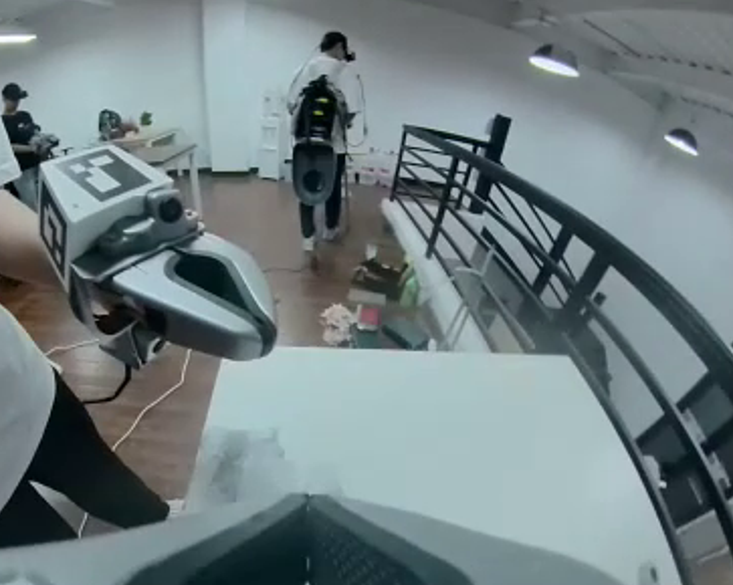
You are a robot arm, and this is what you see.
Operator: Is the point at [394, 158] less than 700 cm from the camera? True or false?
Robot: true
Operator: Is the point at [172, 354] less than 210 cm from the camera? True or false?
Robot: true
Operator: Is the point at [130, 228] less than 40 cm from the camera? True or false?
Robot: true
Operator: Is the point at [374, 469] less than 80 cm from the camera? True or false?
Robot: true
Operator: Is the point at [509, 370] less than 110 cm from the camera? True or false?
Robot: true
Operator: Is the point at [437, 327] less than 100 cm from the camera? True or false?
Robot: false
